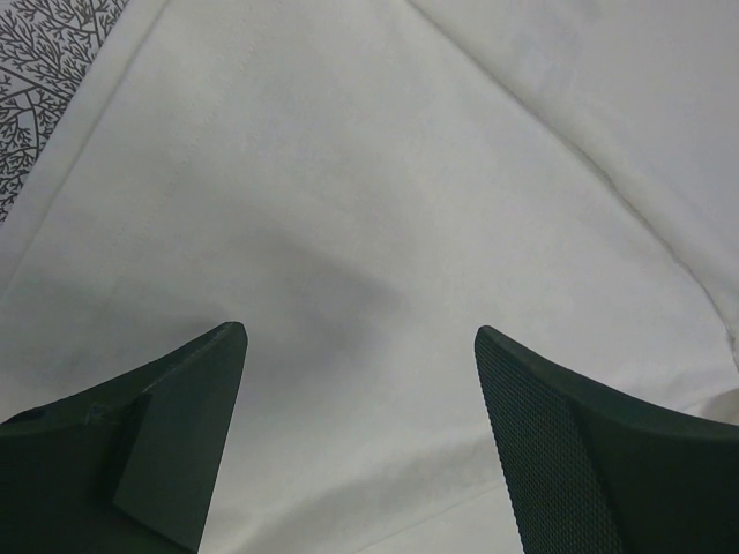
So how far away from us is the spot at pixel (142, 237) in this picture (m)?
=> around 0.144 metres
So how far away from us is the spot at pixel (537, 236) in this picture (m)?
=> around 0.204 metres
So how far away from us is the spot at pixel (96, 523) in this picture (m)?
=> around 0.070 metres
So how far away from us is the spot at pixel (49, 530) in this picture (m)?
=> around 0.062 metres
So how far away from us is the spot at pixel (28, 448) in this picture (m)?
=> around 0.055 metres
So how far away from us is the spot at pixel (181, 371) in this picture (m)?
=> around 0.101 metres
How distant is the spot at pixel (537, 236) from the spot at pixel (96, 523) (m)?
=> around 0.190 metres
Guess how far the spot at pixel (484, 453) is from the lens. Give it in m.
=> around 0.233 metres
